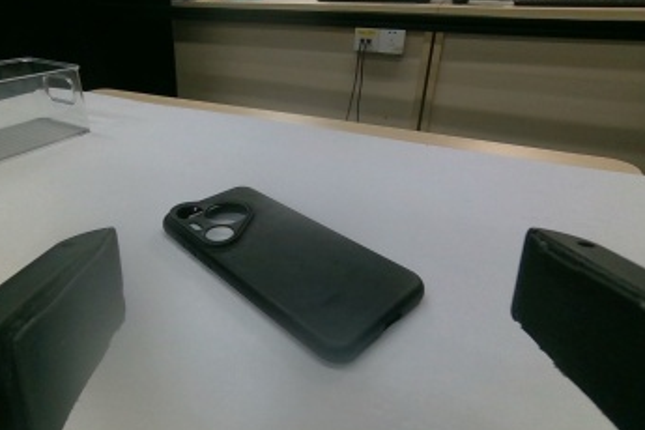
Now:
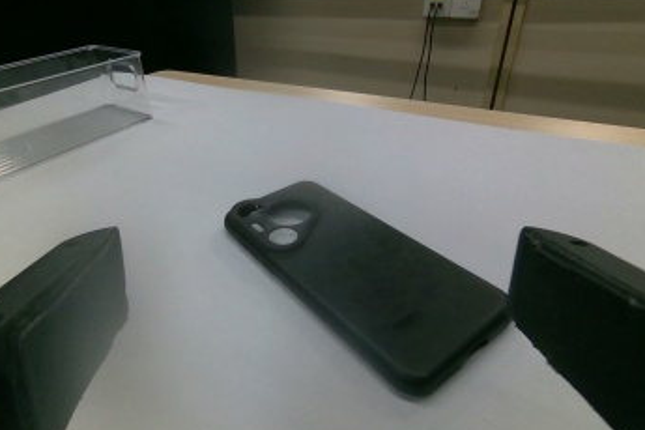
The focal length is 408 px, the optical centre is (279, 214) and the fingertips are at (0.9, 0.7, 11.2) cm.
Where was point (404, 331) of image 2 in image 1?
[329, 309]
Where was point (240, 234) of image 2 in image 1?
[178, 233]
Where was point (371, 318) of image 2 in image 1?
[299, 300]
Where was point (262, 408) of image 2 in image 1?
[198, 384]
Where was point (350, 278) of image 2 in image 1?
[281, 267]
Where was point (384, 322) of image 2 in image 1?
[311, 302]
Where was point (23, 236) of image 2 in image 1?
out of view
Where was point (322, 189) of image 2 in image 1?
[257, 193]
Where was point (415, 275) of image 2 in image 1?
[340, 262]
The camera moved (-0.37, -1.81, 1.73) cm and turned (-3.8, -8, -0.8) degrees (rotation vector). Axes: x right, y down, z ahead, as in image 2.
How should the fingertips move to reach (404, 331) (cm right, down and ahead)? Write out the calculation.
Match in image 1: (329, 309)
Lens distortion: small
Corrected for the turn = (329, 309) rotated by (3.8, 8, 0.8) degrees = (386, 284)
Disparity in y = 284 - 331 = -47 px
Pixels from centre = 284 - 214 = 70 px
Depth = (focal length * move down - pixels from centre * move ahead) / disparity = (408 * (-1.81) - 70 * 1.73) / (-47) = (-738.48 - 121.1) / (-47) = -859.58 / (-47) = 18.3 cm
Right of the camera = (x - centre x) * depth / focal length = (404 - 279) * 18.3 / 408 = 5.6 cm
Down from the camera = (y - centre y) * depth / focal length = (331 - 214) * 18.3 / 408 = 5.2 cm
Offset = (right, down, depth) - fingertips = (5.6, 5.2, 18.3) - (0.9, 0.7, 11.2) = (4.7, 4.5, 7.1) cm
Would closing now pinch that exact spot? no
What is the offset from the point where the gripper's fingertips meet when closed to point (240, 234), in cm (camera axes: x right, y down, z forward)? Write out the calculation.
Match in image 1: (178, 233)
Lens distortion: small
Corrected for the turn = (178, 233) rotated by (3.8, 8, 0.8) degrees = (237, 205)
Disparity in y = 205 - 234 = -29 px
Pixels from centre = 205 - 214 = -9 px
Depth = (focal length * move down - pixels from centre * move ahead) / disparity = (408 * (-1.81) - (-9) * 1.73) / (-29) = (-738.48 - (-15.57)) / (-29) = -722.91 / (-29) = 24.9 cm
Right of the camera = (x - centre x) * depth / focal length = (240 - 279) * 24.9 / 408 = -2.4 cm
Down from the camera = (y - centre y) * depth / focal length = (234 - 214) * 24.9 / 408 = 1.2 cm
Offset = (right, down, depth) - fingertips = (-2.4, 1.2, 24.9) - (0.9, 0.7, 11.2) = (-3.3, 0.5, 13.7) cm
Would closing now pinch that exact spot? no
